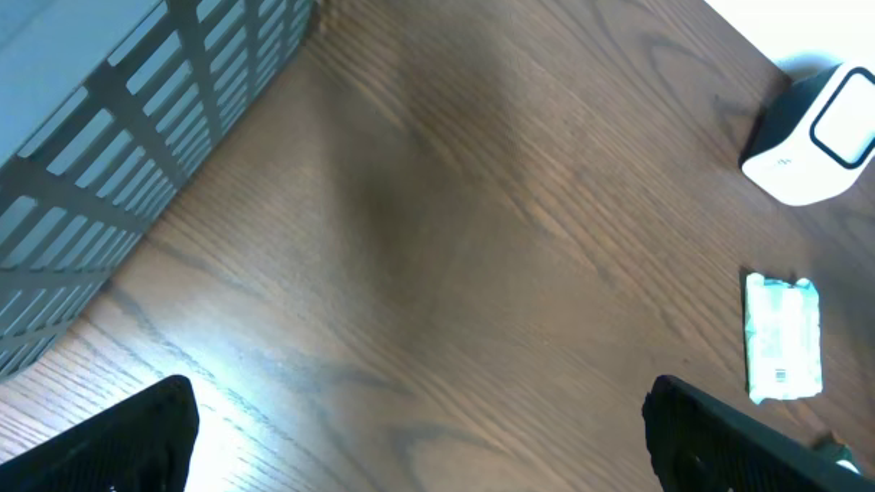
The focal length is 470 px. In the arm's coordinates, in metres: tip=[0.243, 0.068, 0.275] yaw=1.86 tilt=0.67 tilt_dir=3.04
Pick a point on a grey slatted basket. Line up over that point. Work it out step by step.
Grey slatted basket: pixel (48, 227)
Spot straight below the gripper: (308, 333)
Offset right in the image ~ -0.115 m
Offset up in the image ~ 0.049 m
Image right, in the arm's axes = (cos(yaw), sin(yaw)) = (cos(1.86), sin(1.86)) = (-0.285, 0.958)
Image up, in the arm's axes = (-sin(yaw), cos(yaw)) = (-0.958, -0.285)
Move = offset right * image right + offset up * image up = -0.115 * (-0.285, 0.958) + 0.049 * (-0.958, -0.285) = (-0.014, -0.124) m
Target = tip + move = (0.243, 0.068) + (-0.014, -0.124) = (0.229, -0.056) m
Distance to move = sqrt((-0.014)**2 + (-0.124)**2) = 0.125 m
Lined up already (within 0.02 m)? 0.125 >= 0.02, so no
